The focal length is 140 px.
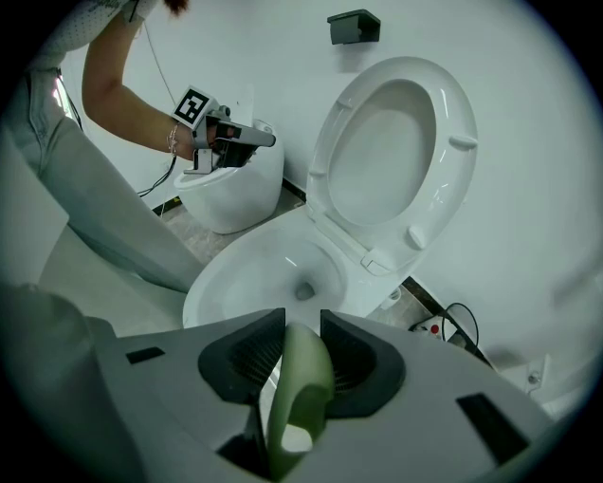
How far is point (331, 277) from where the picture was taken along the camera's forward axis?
47.1 centimetres

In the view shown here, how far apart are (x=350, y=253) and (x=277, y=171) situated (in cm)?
66.0

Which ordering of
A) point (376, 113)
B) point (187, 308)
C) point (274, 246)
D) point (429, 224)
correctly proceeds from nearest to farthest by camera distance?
point (429, 224) < point (376, 113) < point (187, 308) < point (274, 246)

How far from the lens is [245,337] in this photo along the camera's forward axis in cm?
6.3

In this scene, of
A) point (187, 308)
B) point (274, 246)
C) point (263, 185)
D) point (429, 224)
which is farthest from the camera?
point (263, 185)

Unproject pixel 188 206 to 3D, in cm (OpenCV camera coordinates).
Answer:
(-62.2, -19.1, 65.7)

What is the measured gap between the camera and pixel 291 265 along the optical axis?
476 mm

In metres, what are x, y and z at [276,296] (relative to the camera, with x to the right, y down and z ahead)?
(-0.088, 0.192, 0.478)

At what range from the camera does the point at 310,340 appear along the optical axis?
95 millimetres

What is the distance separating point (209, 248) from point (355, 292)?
0.898 meters

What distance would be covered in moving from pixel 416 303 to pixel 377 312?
256 millimetres

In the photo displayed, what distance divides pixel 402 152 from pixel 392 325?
2.444 feet

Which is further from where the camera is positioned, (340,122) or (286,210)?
(286,210)

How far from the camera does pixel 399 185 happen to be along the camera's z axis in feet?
0.861

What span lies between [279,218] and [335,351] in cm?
40.4

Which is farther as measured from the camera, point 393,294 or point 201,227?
point 201,227

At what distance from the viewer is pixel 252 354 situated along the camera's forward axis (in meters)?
0.067

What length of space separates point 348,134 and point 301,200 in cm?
88.0

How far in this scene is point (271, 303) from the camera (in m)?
0.460

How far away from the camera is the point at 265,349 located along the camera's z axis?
0.263 feet

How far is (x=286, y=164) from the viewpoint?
1.089 meters

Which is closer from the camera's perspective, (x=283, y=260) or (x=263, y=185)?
(x=283, y=260)

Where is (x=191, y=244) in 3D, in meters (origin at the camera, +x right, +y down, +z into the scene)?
(-0.773, 0.022, 0.862)
